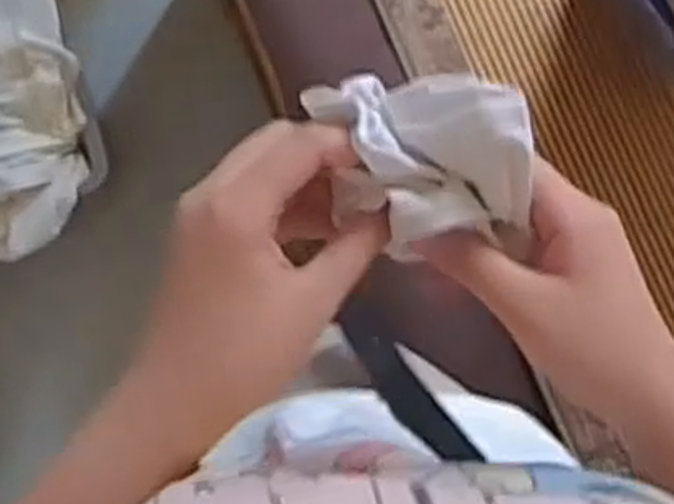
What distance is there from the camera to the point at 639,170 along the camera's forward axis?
3.194ft

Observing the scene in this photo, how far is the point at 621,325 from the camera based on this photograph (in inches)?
17.49

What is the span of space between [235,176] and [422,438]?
241 mm

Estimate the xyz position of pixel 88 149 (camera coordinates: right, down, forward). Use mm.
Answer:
(-241, -101, 1117)

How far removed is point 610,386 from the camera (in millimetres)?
440

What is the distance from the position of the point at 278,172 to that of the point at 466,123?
0.248ft

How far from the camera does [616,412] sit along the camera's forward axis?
17.27 inches

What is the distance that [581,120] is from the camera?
977 millimetres

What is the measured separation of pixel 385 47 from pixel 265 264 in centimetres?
55.9

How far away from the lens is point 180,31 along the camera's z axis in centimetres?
147.8

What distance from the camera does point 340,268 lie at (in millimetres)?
452

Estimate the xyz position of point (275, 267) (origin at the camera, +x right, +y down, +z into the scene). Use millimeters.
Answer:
(-23, 6, 438)

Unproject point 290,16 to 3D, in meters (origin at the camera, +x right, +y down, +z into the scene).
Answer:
(-0.040, -0.202, 0.964)

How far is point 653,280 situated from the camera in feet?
3.191

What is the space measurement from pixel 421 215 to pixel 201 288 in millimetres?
91

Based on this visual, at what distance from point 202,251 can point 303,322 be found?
0.159ft

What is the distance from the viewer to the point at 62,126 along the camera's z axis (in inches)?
43.35

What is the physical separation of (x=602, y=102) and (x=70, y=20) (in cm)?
80.1
